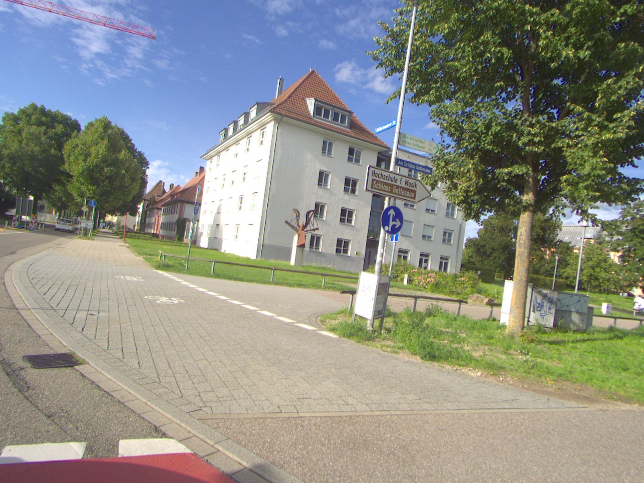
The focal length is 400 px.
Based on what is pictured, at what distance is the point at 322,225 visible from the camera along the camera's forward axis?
34929mm

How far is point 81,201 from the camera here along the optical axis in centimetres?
3682

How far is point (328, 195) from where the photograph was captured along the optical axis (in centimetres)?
3513

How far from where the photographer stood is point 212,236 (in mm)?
45660

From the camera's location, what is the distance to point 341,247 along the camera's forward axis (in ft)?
128

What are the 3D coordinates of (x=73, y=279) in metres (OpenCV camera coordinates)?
(-6.64, 0.97, 10.54)

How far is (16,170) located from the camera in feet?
161

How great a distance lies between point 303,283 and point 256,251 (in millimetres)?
14962

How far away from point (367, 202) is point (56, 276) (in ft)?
96.0

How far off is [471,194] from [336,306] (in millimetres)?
5253

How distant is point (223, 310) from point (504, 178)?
7.00 meters

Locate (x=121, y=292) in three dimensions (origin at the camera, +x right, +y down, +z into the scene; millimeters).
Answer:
(-4774, 1166, 9393)

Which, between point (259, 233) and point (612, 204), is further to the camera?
point (259, 233)

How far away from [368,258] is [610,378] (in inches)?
1245

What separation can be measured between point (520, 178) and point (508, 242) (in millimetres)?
64029

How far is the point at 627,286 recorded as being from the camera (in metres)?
62.8

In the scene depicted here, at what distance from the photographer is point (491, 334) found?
347 inches

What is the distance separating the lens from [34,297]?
24.4ft

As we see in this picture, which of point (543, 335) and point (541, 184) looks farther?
point (543, 335)

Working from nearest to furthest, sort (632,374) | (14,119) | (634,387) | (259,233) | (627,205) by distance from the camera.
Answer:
(634,387)
(632,374)
(627,205)
(259,233)
(14,119)

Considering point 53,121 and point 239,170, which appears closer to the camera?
point 239,170

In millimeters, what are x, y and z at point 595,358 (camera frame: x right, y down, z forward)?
(5612, 2322, 8151)

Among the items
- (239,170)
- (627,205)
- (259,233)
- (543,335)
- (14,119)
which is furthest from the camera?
(14,119)
